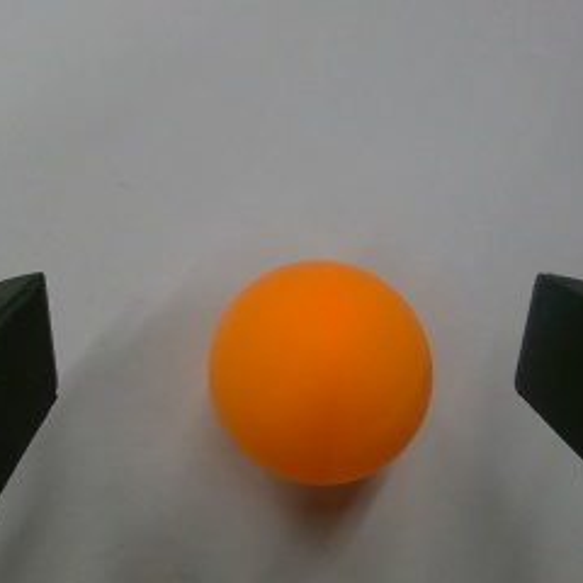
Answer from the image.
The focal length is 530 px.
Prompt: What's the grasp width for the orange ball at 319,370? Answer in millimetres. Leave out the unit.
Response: 37

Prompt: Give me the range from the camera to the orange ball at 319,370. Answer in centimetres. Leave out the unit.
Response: 8.3

